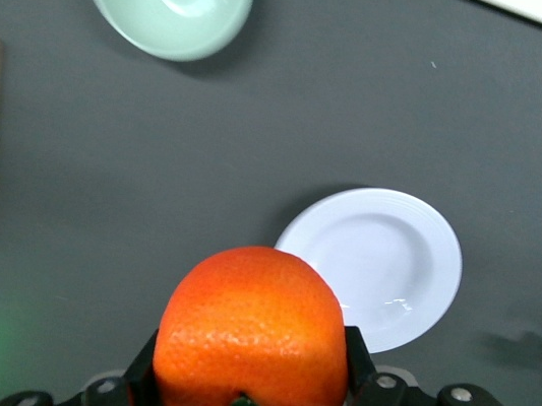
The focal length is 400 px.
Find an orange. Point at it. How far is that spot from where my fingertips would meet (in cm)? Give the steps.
Where the fingertips would meet: at (258, 361), depth ≈ 16.4 cm
Orange: at (250, 350), depth ≈ 11.6 cm
Ahead = object depth - fingertip depth = 11.6 - 16.4 = -4.8 cm
Right of the fingertips ≈ 0.1 cm
Down from the fingertips ≈ -2.1 cm
Straight-line distance = √(ahead² + right² + down²) = √((-4.8)² + 0.1² + (-2.1)²) = 5.2 cm
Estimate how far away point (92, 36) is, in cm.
38.8
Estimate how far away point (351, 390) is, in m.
0.131
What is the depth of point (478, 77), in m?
0.409
